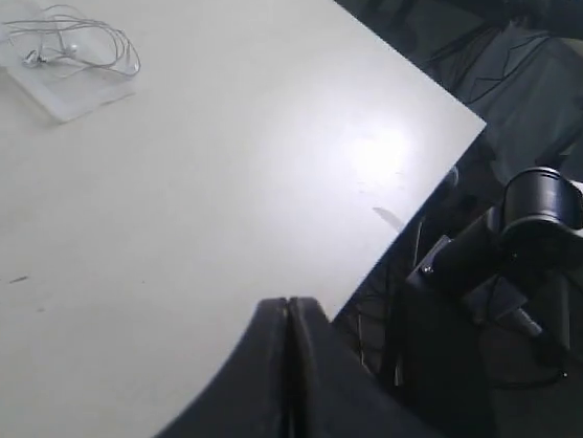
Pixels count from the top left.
In this photo, of the case @ 81,95 and the surface at 185,274, the one closer to the camera is the surface at 185,274.
Along the camera's viewing axis, the surface at 10,26 is 57.5 cm out.
Of the surface at 382,176 and the surface at 415,117, the lower depth value goes to the surface at 382,176.
From the viewpoint of this photo, the surface at 221,36 is 73.6 cm away.
The surface at 239,130 has a depth from the camera of 63.1 cm.
The surface at 178,71 has a depth from the camera of 65.0 cm.
Measured point to point, the case @ 81,95 and the surface at 178,71 are 13.7 cm apart.
